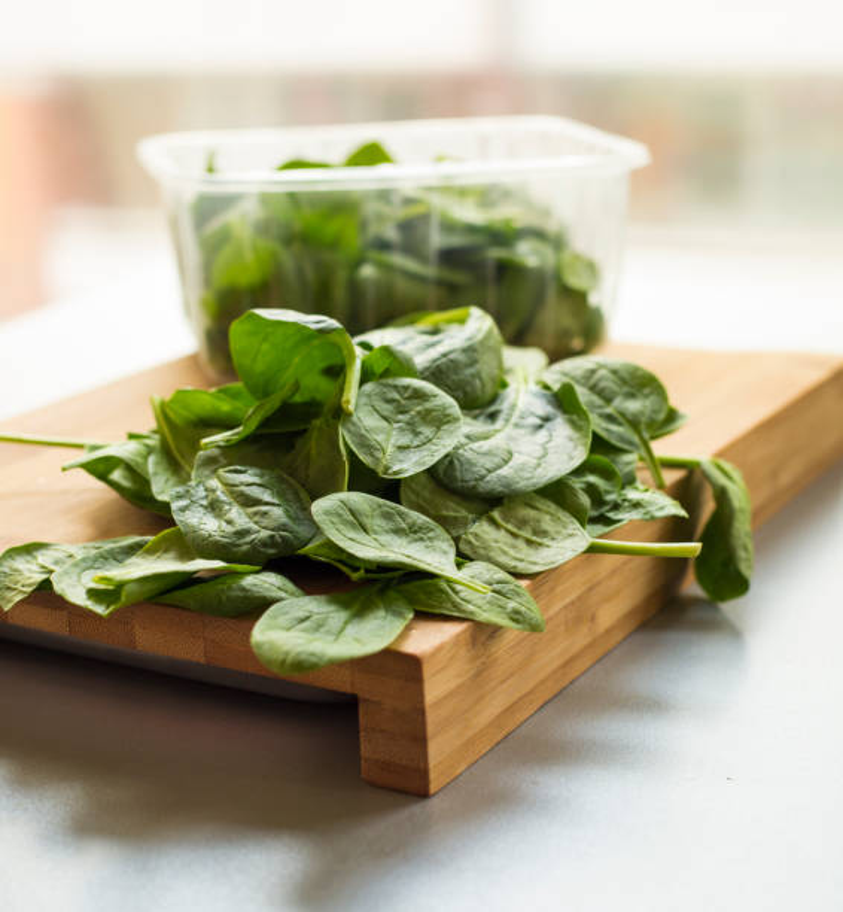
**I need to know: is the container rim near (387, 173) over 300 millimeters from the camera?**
Yes

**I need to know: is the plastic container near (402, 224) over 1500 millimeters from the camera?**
No

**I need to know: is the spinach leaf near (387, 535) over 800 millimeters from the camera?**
No

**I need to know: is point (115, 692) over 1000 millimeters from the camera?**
No

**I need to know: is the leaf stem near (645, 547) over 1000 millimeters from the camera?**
No

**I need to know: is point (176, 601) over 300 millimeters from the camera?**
Yes

